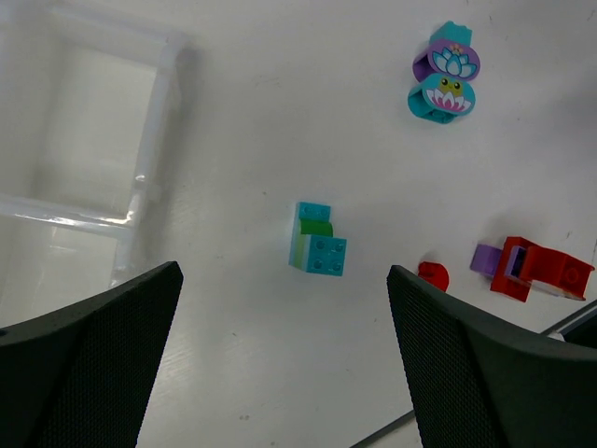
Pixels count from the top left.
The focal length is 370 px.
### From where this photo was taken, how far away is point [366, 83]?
Somewhere near 39.1 centimetres.

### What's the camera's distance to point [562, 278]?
Looks like 32.5 centimetres.

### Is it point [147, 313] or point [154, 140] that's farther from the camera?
Point [154, 140] is further away.

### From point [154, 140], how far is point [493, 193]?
I'd say 37.0 centimetres.

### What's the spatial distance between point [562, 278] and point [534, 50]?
About 28.9 centimetres.

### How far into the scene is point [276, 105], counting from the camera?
Depth: 37.0 centimetres.

